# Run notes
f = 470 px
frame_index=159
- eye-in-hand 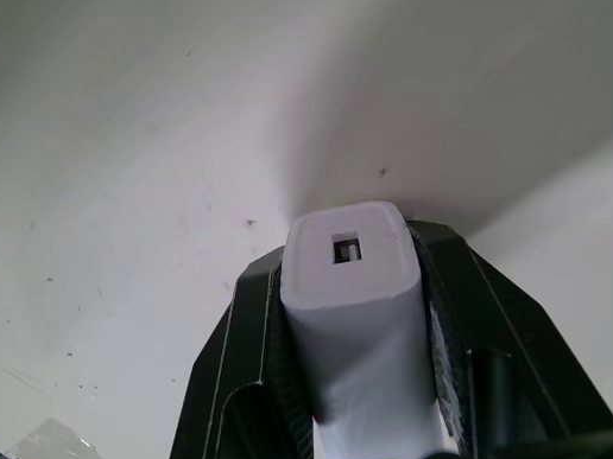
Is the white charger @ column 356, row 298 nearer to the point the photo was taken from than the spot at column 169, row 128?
Yes.

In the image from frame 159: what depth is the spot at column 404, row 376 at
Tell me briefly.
About 7.7cm.

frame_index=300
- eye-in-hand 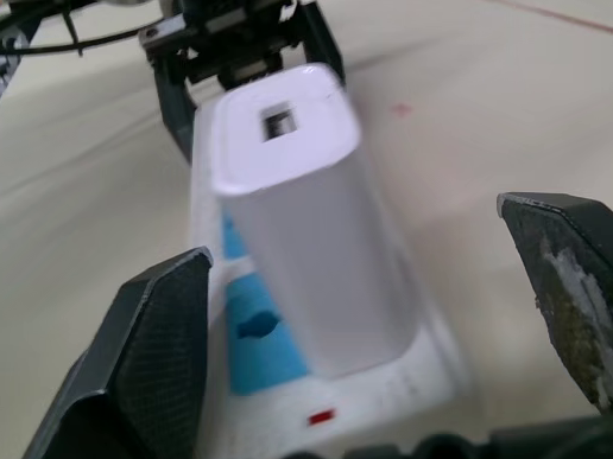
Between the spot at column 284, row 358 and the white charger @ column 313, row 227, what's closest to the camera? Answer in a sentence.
The white charger @ column 313, row 227 sits closer.

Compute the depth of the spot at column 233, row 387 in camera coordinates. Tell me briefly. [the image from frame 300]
Looks like 9.4cm.

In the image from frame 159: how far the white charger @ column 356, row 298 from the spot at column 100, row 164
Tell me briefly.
About 6.6cm.

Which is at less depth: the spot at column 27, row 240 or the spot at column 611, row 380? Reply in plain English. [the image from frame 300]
The spot at column 611, row 380, by the look of it.

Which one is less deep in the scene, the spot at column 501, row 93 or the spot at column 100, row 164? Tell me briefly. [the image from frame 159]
Looks like the spot at column 501, row 93.

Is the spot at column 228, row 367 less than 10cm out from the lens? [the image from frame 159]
Yes.

